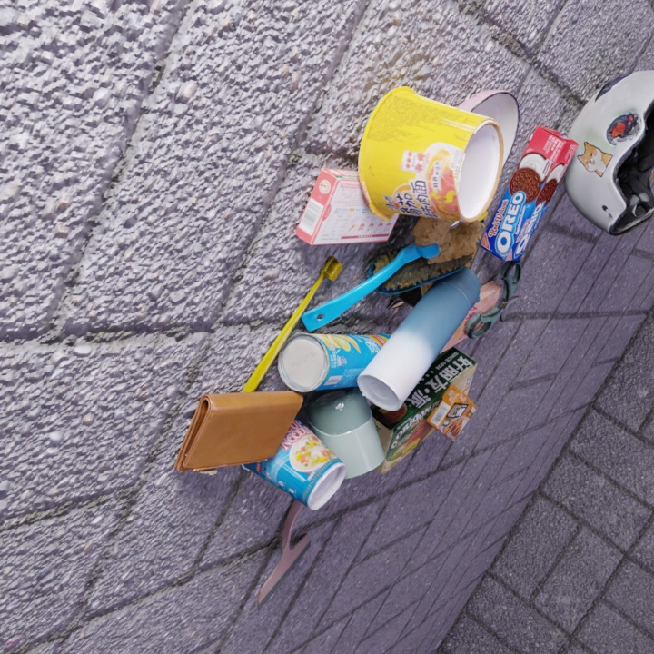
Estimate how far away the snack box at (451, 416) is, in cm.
141.8
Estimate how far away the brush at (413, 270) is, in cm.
106.0
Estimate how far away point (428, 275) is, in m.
1.15
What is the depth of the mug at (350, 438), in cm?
112.3
